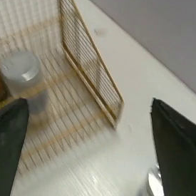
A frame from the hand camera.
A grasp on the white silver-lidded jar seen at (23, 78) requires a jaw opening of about 6 centimeters.
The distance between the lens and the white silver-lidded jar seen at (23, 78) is 41 centimeters.
